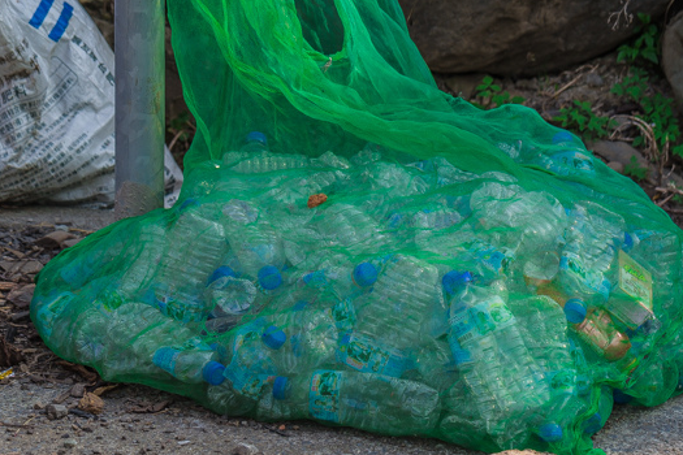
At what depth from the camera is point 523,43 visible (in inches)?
175

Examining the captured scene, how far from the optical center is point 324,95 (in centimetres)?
268

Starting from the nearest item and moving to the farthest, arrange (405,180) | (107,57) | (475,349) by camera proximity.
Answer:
(475,349) < (405,180) < (107,57)

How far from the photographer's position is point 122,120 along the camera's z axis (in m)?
2.88

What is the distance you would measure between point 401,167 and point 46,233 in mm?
1556

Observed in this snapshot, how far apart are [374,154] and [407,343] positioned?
69cm

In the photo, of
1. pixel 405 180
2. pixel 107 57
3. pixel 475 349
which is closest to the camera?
pixel 475 349

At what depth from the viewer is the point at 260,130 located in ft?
9.56

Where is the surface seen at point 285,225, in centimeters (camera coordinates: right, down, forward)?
(-15, -1, 259)

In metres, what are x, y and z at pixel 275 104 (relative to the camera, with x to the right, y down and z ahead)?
(-0.18, -0.34, 2.74)

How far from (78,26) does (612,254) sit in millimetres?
2370

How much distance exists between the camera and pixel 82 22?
3.93 meters

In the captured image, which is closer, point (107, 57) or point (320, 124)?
point (320, 124)

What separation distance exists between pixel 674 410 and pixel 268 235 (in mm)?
1113

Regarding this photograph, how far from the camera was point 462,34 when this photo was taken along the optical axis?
14.4 feet

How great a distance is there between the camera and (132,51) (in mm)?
2818

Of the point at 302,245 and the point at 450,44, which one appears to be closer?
the point at 302,245

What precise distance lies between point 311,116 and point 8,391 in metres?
1.04

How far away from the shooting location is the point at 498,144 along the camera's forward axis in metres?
2.95

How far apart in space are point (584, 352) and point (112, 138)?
2.28 metres

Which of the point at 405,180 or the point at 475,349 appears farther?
the point at 405,180

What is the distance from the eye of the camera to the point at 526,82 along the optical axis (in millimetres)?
4581

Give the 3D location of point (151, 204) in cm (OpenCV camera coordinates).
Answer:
(-57, -7, 294)
